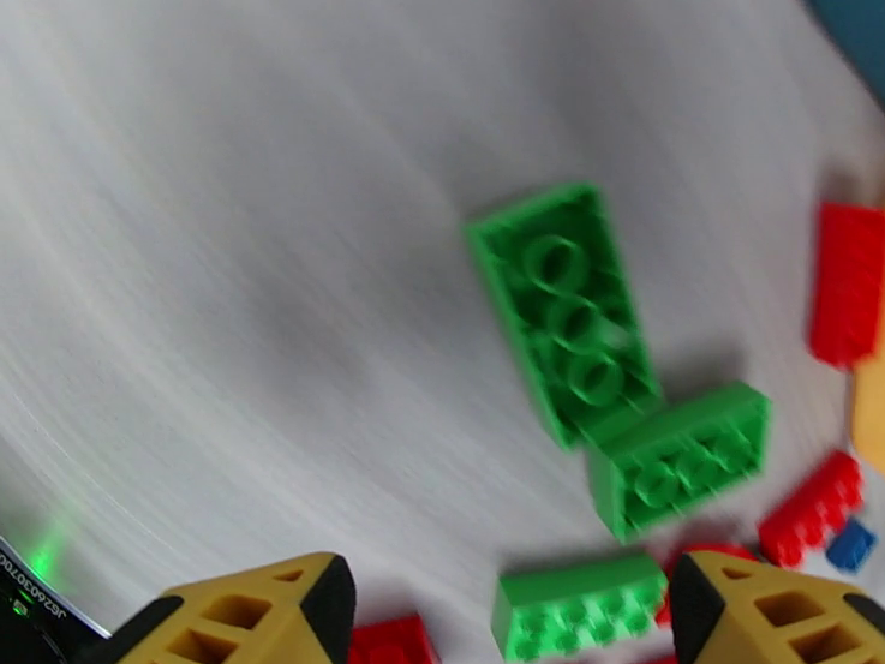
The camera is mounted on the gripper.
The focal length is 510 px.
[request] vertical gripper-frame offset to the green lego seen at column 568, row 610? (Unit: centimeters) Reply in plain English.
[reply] In the end effector's frame, the green lego seen at column 568, row 610's up/down displacement from the approach line is 7.2 centimeters down.
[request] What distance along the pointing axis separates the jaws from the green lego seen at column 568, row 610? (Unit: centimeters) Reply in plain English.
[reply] In the pointing direction, the distance still to close between the jaws and the green lego seen at column 568, row 610 is 3.9 centimeters.
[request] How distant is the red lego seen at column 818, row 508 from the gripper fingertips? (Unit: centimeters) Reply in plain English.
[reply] Measured at the fingertips, my distance to the red lego seen at column 818, row 508 is 19.0 centimeters.
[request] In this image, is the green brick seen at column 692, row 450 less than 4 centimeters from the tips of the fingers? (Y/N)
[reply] N
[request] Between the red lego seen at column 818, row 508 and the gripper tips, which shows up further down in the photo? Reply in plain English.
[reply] In the photo, the gripper tips appear further down.
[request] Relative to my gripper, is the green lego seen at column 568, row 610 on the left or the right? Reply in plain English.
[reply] With respect to the fingers, the green lego seen at column 568, row 610 is located on the right.
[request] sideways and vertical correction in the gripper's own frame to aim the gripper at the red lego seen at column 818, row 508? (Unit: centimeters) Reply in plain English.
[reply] Aligning the claw with the red lego seen at column 818, row 508 in the end effector's frame takes 15.4 centimeters right and 7.7 centimeters down.
